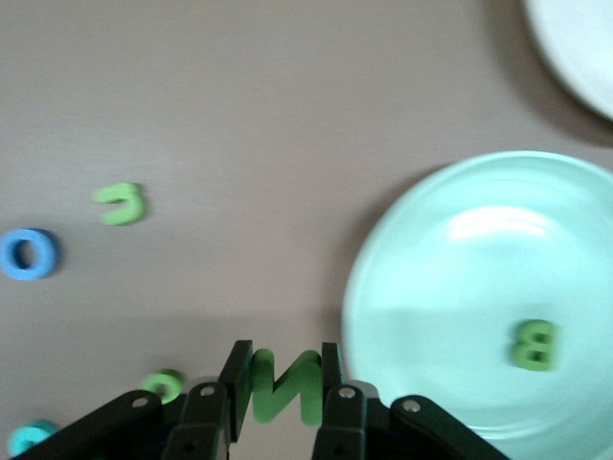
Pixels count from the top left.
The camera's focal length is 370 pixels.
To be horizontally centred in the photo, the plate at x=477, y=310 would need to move left.
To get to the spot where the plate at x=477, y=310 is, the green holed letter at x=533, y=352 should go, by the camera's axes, 3.6 cm left, 2.6 cm up and 0.0 cm back.
